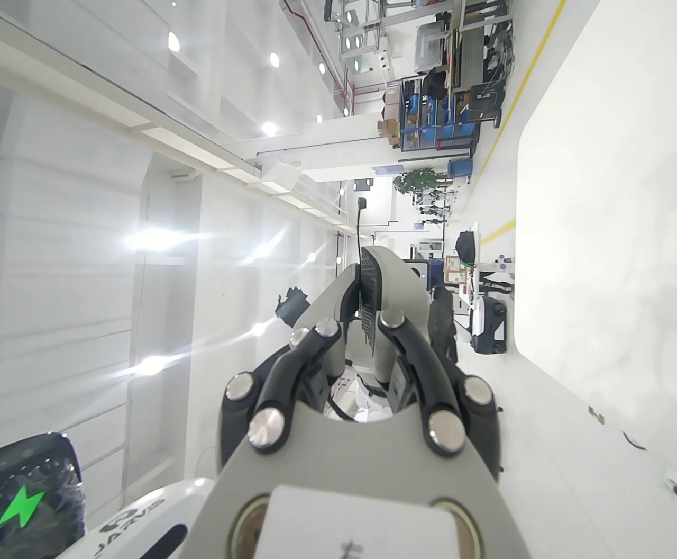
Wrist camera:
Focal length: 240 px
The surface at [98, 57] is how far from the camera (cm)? 259
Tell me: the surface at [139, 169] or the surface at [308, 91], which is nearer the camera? surface at [139, 169]
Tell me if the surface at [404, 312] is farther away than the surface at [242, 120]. No.
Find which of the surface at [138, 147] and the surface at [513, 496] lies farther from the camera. surface at [138, 147]
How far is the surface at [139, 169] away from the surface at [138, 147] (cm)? 30
